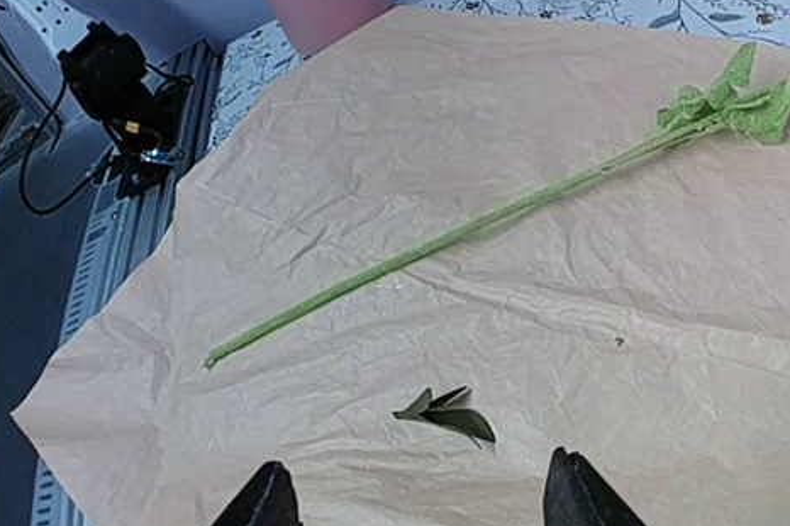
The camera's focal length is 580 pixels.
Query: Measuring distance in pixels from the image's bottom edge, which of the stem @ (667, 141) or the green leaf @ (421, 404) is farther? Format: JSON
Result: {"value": "the stem"}
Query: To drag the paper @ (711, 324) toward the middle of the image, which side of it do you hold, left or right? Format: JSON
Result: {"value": "left"}
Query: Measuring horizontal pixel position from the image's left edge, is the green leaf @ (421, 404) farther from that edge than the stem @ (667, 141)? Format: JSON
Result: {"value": "no"}
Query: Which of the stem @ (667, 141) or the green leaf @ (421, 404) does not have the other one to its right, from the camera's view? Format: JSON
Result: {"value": "the stem"}
